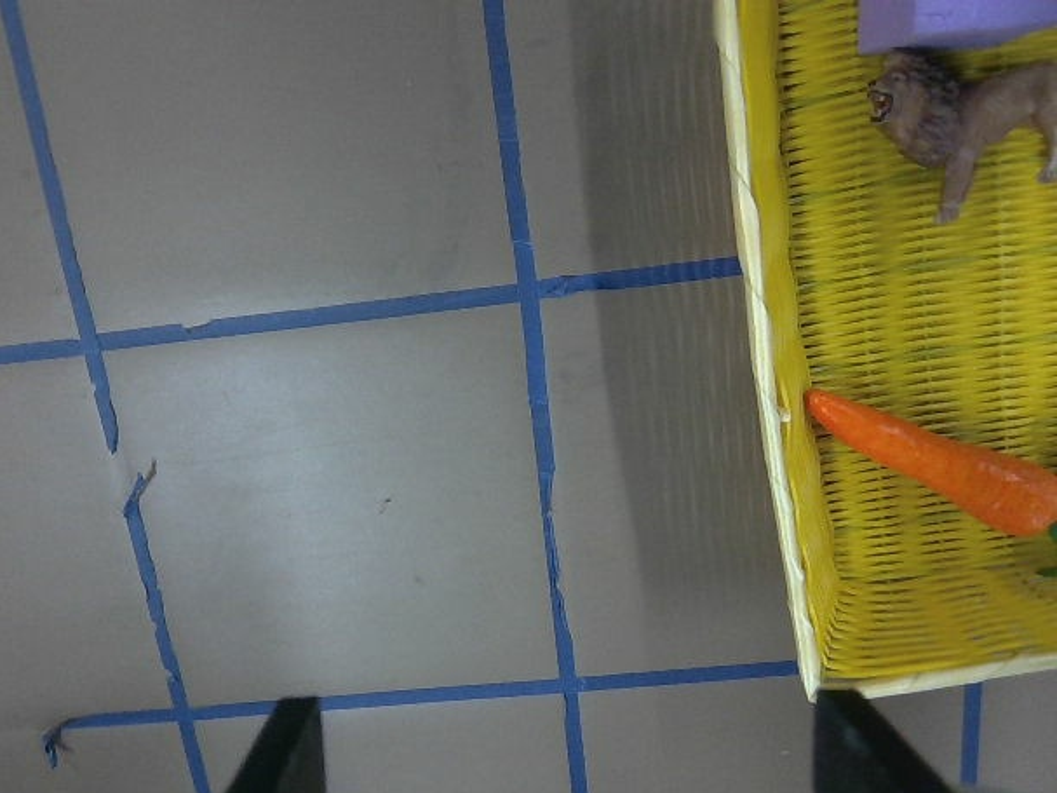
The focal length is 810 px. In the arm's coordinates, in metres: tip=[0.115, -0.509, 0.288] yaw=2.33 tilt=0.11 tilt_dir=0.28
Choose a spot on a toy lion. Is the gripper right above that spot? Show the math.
Toy lion: pixel (942, 121)
Spot straight below the gripper: (555, 419)
Error right in the picture ≈ 0.173 m
Error up in the picture ≈ 0.142 m
Picture right, in the arm's axes = (cos(yaw), sin(yaw)) = (cos(2.33), sin(2.33)) = (-0.688, 0.725)
Picture up, in the arm's axes = (-sin(yaw), cos(yaw)) = (-0.725, -0.688)
Move = error right · picture right + error up · picture up = 0.173 · (-0.688, 0.725) + 0.142 · (-0.725, -0.688) = (-0.222, 0.028) m
New position = tip + move = (0.115, -0.509) + (-0.222, 0.028) = (-0.107, -0.481) m
Distance to move = √((-0.222)² + 0.028²) = 0.224 m
Lined up (within 0.02 m)? 0.224 ≥ 0.02, so no
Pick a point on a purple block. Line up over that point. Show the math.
Purple block: pixel (949, 25)
Spot straight below the gripper: (555, 419)
Error right in the picture ≈ 0.160 m
Error up in the picture ≈ 0.175 m
Picture right, in the arm's axes = (cos(yaw), sin(yaw)) = (cos(2.33), sin(2.33)) = (-0.688, 0.725)
Picture up, in the arm's axes = (-sin(yaw), cos(yaw)) = (-0.725, -0.688)
Move = error right · picture right + error up · picture up = 0.160 · (-0.688, 0.725) + 0.175 · (-0.725, -0.688) = (-0.237, -0.004) m
New position = tip + move = (0.115, -0.509) + (-0.237, -0.004) = (-0.122, -0.513) m
Distance to move = √((-0.237)² + (-0.004)²) = 0.237 m
Already lined up (within 0.02 m)? 0.237 ≥ 0.02, so no
